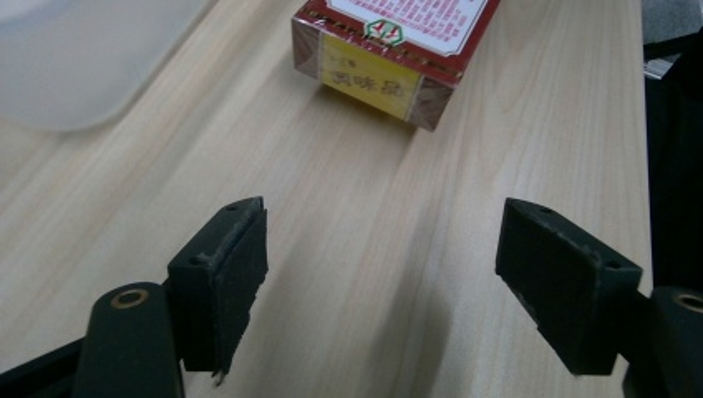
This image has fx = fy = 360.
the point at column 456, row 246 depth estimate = 13.4 cm
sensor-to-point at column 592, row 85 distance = 18.2 cm
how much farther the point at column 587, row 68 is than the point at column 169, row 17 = 2.7 cm
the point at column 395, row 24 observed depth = 12.6 cm
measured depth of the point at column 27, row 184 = 12.1 cm
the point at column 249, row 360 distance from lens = 10.9 cm
